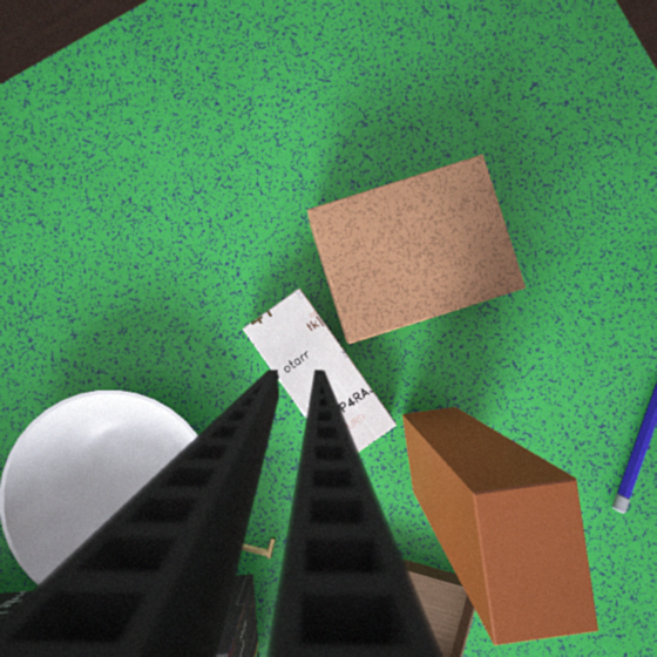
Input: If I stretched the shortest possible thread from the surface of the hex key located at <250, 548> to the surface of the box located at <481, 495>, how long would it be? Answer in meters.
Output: ~0.116 metres
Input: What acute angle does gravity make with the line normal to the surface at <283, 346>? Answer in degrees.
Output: ~0 degrees
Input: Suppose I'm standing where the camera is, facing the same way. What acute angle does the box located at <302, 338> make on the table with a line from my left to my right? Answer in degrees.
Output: ~55 degrees
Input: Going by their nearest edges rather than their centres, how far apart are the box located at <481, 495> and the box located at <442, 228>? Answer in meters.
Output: ~0.069 metres
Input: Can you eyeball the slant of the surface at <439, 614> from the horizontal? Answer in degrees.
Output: ~0 degrees
